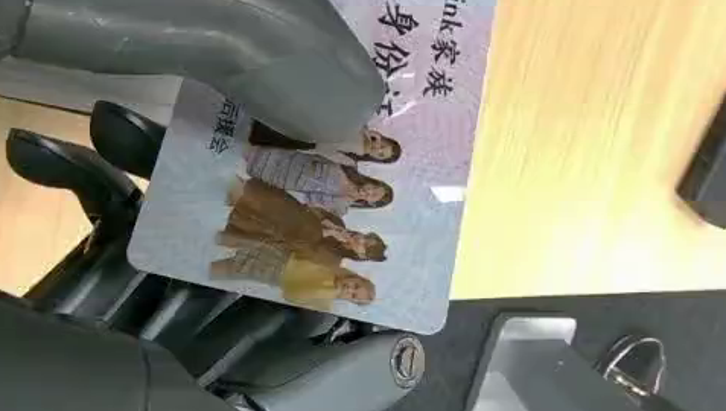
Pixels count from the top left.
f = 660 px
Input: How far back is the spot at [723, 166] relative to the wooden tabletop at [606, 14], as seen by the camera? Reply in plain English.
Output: The spot at [723, 166] sits 8.8 centimetres further back.
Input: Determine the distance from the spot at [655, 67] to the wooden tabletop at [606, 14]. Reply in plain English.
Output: I'd say 5.8 centimetres.
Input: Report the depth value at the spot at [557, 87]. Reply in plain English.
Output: It's roughly 30.0 centimetres from the lens.
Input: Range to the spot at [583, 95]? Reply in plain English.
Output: Roughly 31.3 centimetres from the viewpoint.
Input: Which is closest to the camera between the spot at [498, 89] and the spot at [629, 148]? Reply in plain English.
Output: Should be the spot at [498, 89].
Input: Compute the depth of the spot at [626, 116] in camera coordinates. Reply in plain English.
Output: Maybe 34.1 centimetres.
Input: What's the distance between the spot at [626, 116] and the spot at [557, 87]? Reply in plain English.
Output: It's about 6.4 centimetres.
